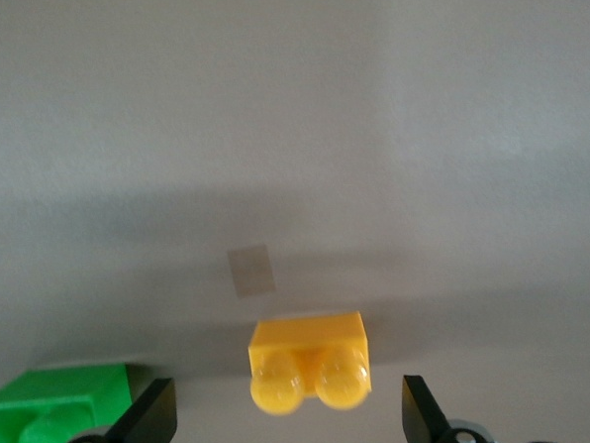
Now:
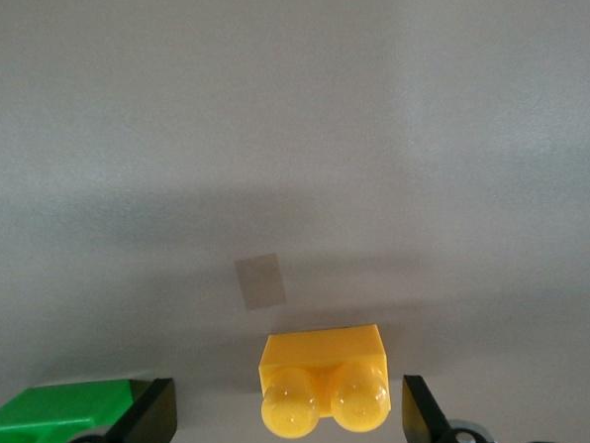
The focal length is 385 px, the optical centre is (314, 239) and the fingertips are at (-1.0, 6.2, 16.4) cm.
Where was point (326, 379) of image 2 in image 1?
[311, 361]
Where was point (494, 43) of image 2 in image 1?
[470, 51]
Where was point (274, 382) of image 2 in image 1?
[263, 363]
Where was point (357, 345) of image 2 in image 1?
[341, 329]
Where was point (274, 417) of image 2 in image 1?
[262, 395]
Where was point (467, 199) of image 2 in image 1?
[445, 196]
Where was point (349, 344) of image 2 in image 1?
[333, 329]
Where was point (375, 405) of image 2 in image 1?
[356, 385]
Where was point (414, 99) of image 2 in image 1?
[396, 102]
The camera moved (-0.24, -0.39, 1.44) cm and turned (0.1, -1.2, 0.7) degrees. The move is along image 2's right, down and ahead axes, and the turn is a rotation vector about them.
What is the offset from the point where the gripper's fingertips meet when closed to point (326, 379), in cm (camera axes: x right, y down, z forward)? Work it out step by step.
Same point in image 1: (311, 361)
Lens distortion: small
Corrected for the turn = (311, 361) rotated by (-0.1, 1.2, -0.7) degrees = (321, 362)
Parallax in y = 362 - 379 = -17 px
Pixels from centre = 362 - 239 = 123 px
Depth = (focal length × move down - pixels from centre × move ahead) / parallax = (385 × (-0.39) - 123 × 1.44) / (-17) = (-150.15 - 177.12) / (-17) = -327.27 / (-17) = 19.3 cm
Right of the camera = (x - centre x) × depth / focal length = (326 - 314) × 19.3 / 385 = 0.6 cm
Down from the camera = (y - centre y) × depth / focal length = (379 - 239) × 19.3 / 385 = 7.0 cm
Offset = (right, down, depth) - fingertips = (0.6, 7.0, 19.3) - (-1.0, 6.2, 16.4) = (1.6, 0.8, 2.9) cm
Between the fingers? no
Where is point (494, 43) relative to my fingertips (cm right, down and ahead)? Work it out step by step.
Same point in image 1: (470, 51)
Lens distortion: small
Corrected for the turn = (470, 51) rotated by (-0.1, 1.2, -0.7) degrees = (477, 48)
Parallax in x = 477 - 494 = -17 px
Pixels from centre = 477 - 314 = 163 px
Depth = (focal length × move right - pixels from centre × move ahead) / parallax = (385 × (-0.24) - 163 × 1.44) / (-17) = (-92.4 - 234.72) / (-17) = -327.12 / (-17) = 19.2 cm
Right of the camera ≈ 9.1 cm
Down from the camera ≈ -9.9 cm
Offset = (right, down, depth) - fingertips = (9.1, -9.9, 19.2) - (-1.0, 6.2, 16.4) = (10.1, -16.1, 2.8) cm
Between the fingers? no
